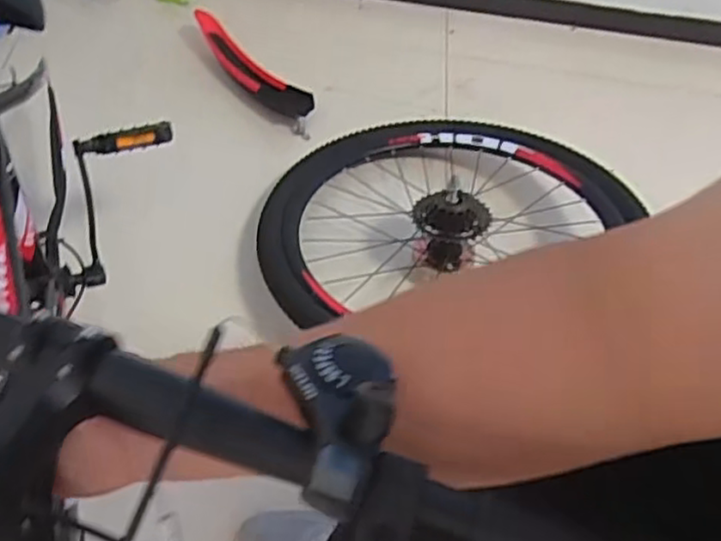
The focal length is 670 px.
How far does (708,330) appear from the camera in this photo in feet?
0.93

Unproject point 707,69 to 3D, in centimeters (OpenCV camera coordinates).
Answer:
(60.7, -35.8, 137.4)

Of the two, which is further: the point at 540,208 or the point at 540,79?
the point at 540,79

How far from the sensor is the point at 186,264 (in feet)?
2.82

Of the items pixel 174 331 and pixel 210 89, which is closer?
pixel 174 331

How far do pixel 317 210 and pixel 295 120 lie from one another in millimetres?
216

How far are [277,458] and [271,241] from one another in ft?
2.34

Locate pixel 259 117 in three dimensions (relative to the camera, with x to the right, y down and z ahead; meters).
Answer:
(-0.178, -0.259, 1.137)

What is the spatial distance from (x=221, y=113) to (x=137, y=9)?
0.28 meters

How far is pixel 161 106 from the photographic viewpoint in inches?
45.86

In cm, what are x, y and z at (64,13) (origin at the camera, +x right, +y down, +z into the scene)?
(-54.2, -47.2, 117.2)

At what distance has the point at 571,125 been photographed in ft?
4.39

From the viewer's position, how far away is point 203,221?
90.6 cm

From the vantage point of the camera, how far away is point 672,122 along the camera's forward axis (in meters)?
1.35

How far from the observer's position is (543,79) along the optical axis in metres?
1.34

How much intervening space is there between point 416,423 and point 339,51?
1.10m

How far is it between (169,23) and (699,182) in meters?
1.00

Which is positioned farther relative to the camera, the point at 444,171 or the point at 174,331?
the point at 444,171

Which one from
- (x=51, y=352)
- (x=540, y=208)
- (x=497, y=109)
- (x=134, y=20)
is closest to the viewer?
(x=51, y=352)

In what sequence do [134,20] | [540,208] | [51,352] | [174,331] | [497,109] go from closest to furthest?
[51,352], [174,331], [540,208], [134,20], [497,109]

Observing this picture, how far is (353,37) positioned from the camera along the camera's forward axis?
4.433 ft

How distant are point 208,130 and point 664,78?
0.84 meters

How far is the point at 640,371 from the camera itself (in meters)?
0.29
